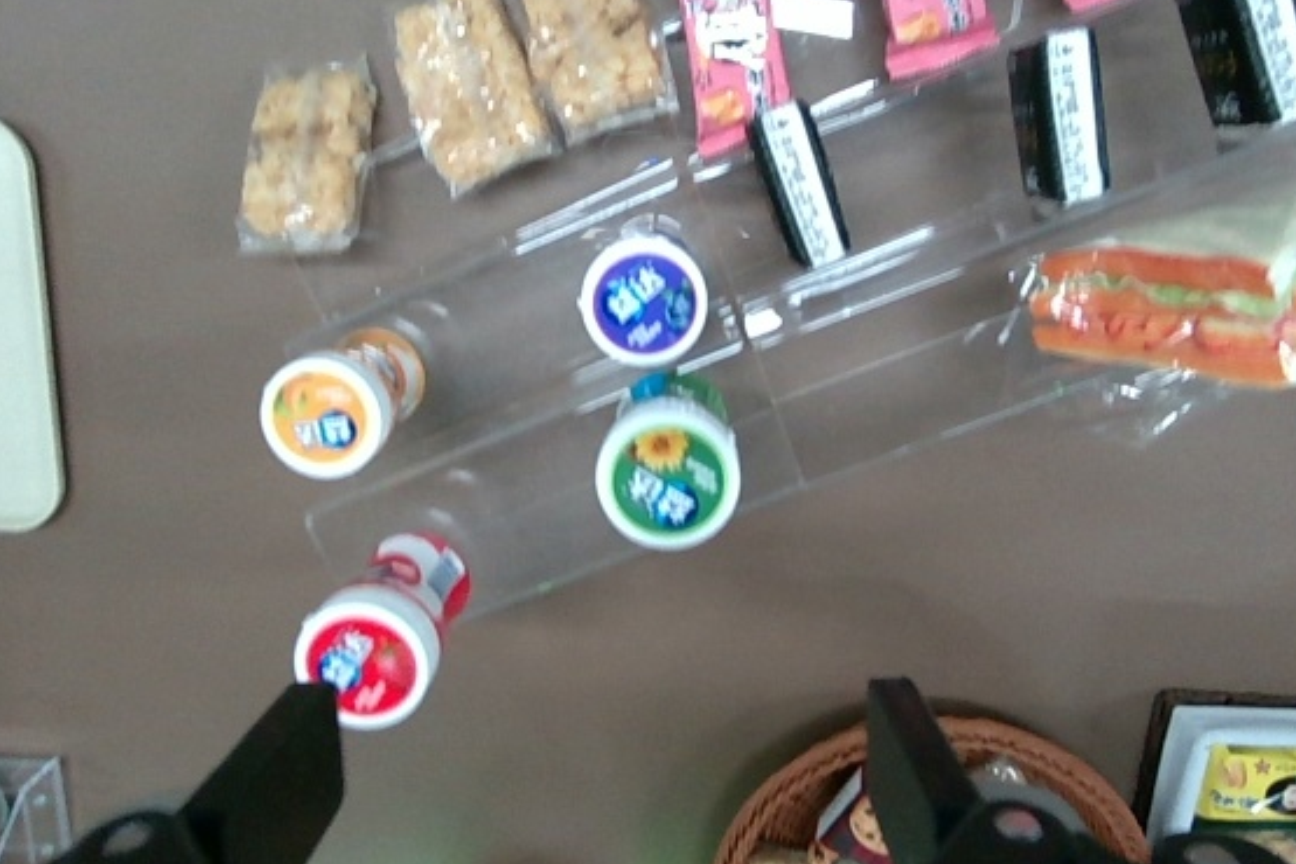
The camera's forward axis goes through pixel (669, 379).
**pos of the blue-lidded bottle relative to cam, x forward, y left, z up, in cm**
[38.8, 1.2, 3.5]

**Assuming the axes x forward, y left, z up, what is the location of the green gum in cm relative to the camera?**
[34.0, -0.1, -3.5]

